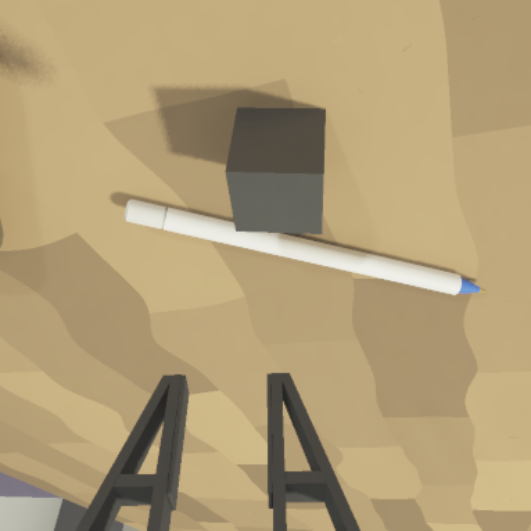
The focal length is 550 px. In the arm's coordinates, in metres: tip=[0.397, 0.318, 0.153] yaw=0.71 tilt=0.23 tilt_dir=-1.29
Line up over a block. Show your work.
Block: at (277, 169)
Spot straight below the gripper: (253, 194)
Error right in the image ≈ 0.006 m
Error up in the image ≈ 0.009 m
Image right, in the arm's axes = (cos(yaw), sin(yaw)) = (cos(0.71), sin(0.71)) = (0.758, 0.652)
Image up, in the arm's axes = (-sin(yaw), cos(yaw)) = (-0.652, 0.758)
Move = error right × image right + error up × image up = 0.006 × (0.758, 0.652) + 0.009 × (-0.652, 0.758) = (-0.001, 0.011) m
Goal = tip + move = (0.397, 0.318) + (-0.001, 0.011) = (0.396, 0.329) m
Length of the move = √((-0.001)² + 0.011²) = 0.011 m
Already lined up (within 0.02 m)? 0.011 < 0.02, so yes
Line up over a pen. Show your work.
Pen: at (297, 248)
Spot straight below the gripper: (253, 194)
Error right in the image ≈ 0.012 m
Error up in the image ≈ -0.052 m
Image right, in the arm's axes = (cos(yaw), sin(yaw)) = (cos(0.71), sin(0.71)) = (0.758, 0.652)
Image up, in the arm's axes = (-sin(yaw), cos(yaw)) = (-0.652, 0.758)
Move = error right × image right + error up × image up = 0.012 × (0.758, 0.652) + (-0.052) × (-0.652, 0.758) = (0.043, -0.032) m
Goal = tip + move = (0.397, 0.318) + (0.043, -0.032) = (0.440, 0.286) m
Length of the move = √(0.043² + (-0.032)²) = 0.054 m
Already lined up (within 0.02 m)? 0.054 ≥ 0.02, so no
